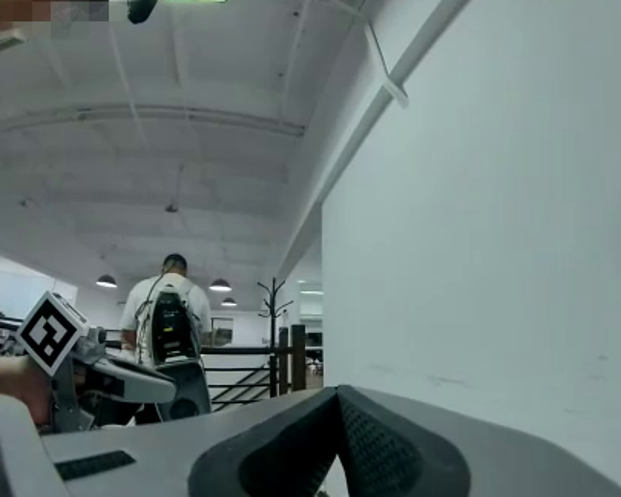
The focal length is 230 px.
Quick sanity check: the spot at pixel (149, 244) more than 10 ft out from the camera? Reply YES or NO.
YES.
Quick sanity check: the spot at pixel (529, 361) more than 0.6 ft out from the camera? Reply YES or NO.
YES.
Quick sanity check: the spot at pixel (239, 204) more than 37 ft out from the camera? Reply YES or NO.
NO.
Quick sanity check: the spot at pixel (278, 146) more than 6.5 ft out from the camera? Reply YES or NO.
YES.
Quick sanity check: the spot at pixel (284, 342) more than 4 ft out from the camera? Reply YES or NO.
YES.
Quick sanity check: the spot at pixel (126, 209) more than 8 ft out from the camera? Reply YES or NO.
YES.
